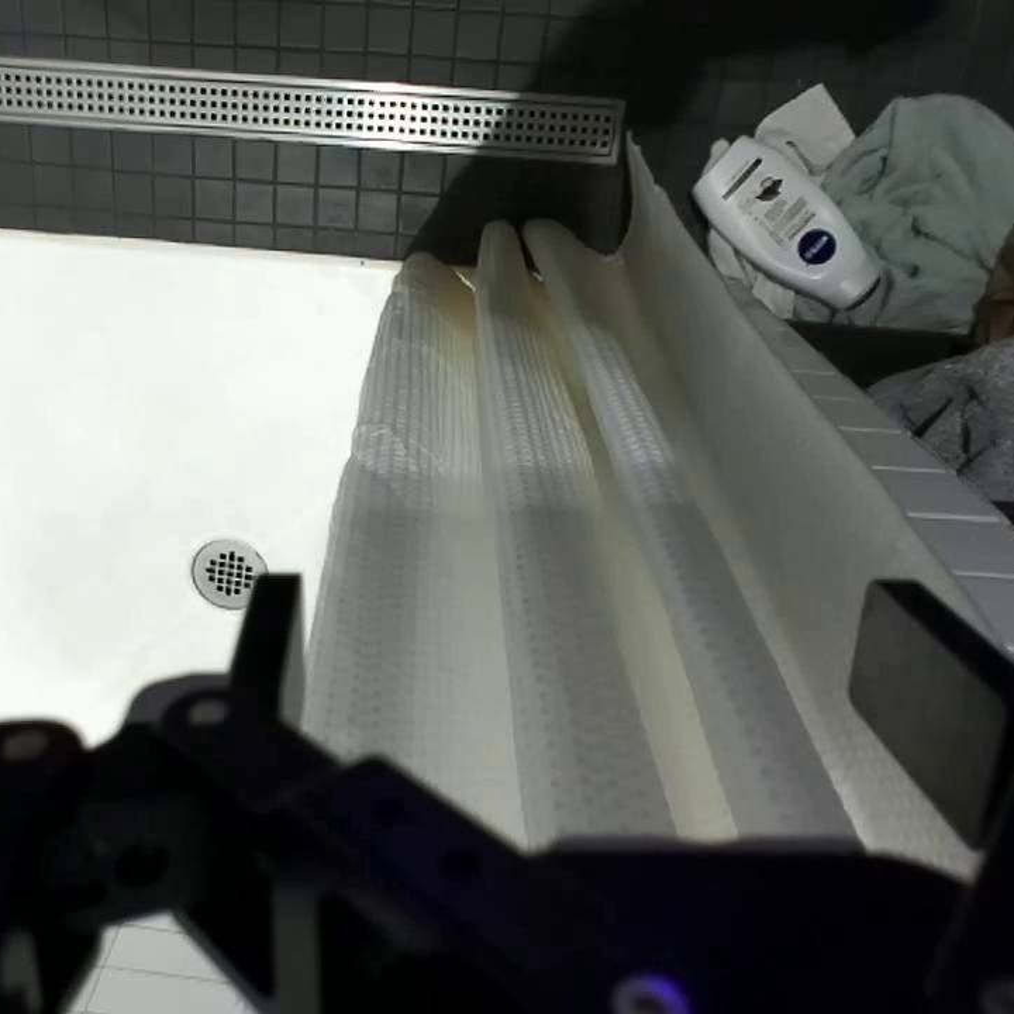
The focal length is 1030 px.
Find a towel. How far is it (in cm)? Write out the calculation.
Pixel: (940, 178)
Opposite edges: (947, 330), (963, 98)
Size in the image = √((963 - 947)² + (330 - 98)²) = 233 px
Physical size ≈ 25.8 cm
Distance = focal length × physical size / size in the image = 1030 × 25.8 / 233 = 114.1 cm
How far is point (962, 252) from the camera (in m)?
1.189
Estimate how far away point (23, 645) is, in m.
1.638
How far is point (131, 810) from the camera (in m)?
0.110
